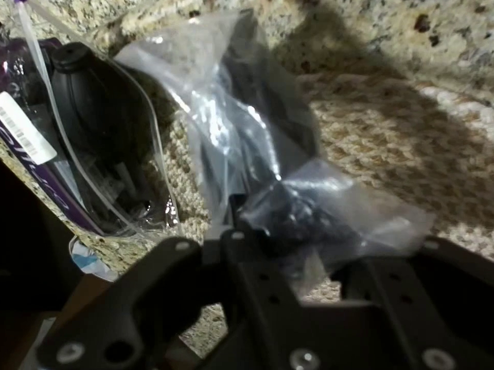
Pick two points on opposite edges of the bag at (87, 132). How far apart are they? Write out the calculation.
Physical size ≈ 20.2 cm
Edge pixels: (0, 28), (167, 227)
Size in pixels = √((167 − 0)² + (227 − 28)²) = 260 px
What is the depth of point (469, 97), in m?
0.220
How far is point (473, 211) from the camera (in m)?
0.266
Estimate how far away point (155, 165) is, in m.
0.327
